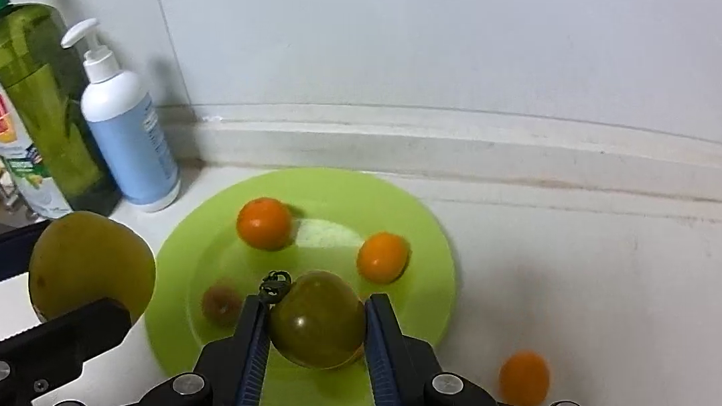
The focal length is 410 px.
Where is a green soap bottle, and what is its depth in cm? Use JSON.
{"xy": [25, 86], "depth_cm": 26.6}
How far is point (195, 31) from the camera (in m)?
0.33
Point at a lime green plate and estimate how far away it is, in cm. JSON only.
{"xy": [337, 207], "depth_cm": 33.3}
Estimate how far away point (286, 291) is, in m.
0.11
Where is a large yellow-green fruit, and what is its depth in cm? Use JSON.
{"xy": [84, 258], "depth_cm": 11.5}
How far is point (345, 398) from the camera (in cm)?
21.2
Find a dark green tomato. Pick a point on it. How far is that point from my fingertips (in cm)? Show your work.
Where the fingertips would meet: at (319, 308), depth ≈ 12.9 cm
Dark green tomato: at (319, 325), depth ≈ 10.5 cm
Forward = object depth − fingertip depth = 10.5 − 12.9 = -2.4 cm
Right of the fingertips ≈ 0.0 cm
Down from the fingertips ≈ -0.2 cm
Distance = √(forward² + right² + down²) = √((-2.4)² + 0.0² + (-0.2)²) = 2.4 cm
